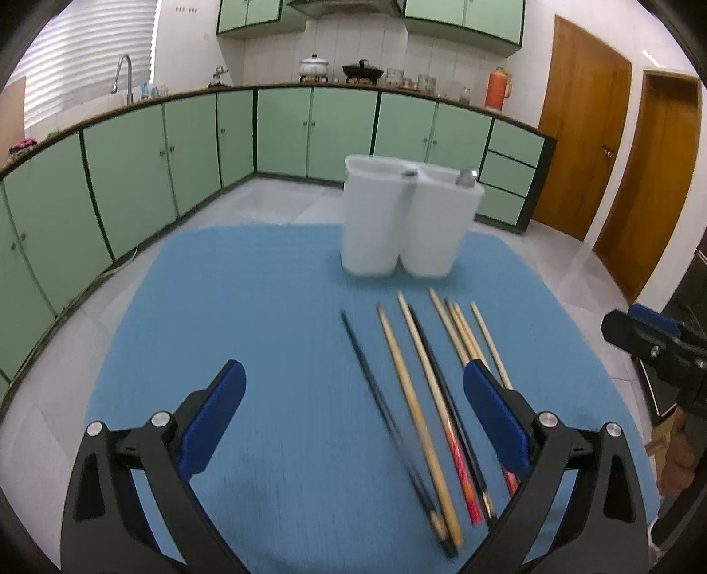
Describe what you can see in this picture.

An open gripper with blue pads is over a blue surface with several thin sticks and a white two-part container, in a kitchen with light green cabinets and wooden doors.

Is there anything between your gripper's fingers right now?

No, my gripper is open and isn't holding anything.

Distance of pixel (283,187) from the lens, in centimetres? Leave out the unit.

185.6

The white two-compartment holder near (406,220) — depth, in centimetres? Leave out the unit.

27.7

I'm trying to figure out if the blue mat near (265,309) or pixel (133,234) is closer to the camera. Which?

blue mat near (265,309)

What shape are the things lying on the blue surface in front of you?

They are long, thin and straight, like sticks.

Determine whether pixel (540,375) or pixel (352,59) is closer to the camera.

pixel (540,375)

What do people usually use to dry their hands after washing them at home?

A towel

